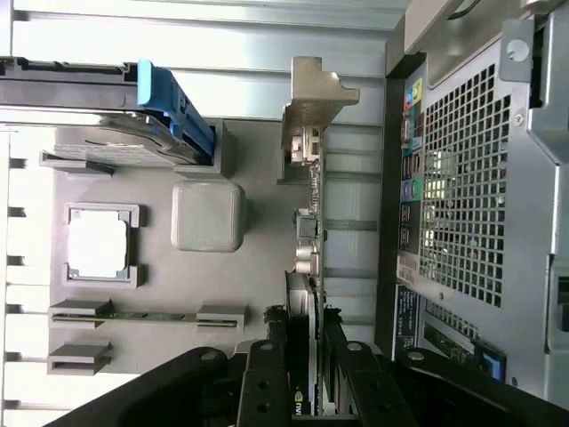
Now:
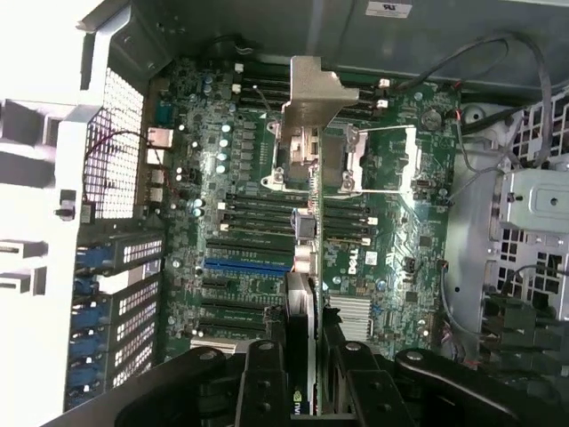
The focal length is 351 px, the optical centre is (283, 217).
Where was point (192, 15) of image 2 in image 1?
out of view
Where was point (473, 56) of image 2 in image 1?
out of view
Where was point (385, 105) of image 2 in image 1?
out of view
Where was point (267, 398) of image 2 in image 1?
on the gripper
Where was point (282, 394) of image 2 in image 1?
on the gripper
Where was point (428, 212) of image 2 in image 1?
out of view
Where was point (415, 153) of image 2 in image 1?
out of view
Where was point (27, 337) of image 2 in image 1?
out of view
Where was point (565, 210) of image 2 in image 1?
out of view
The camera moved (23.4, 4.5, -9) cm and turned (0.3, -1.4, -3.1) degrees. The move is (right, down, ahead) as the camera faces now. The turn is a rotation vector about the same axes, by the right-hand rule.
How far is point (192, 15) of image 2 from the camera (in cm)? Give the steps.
In image 1: out of view, so can't triangulate
Depth ≈ 28.1 cm
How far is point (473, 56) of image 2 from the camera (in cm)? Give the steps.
In image 1: out of view, so can't triangulate
Depth ≈ 29.9 cm
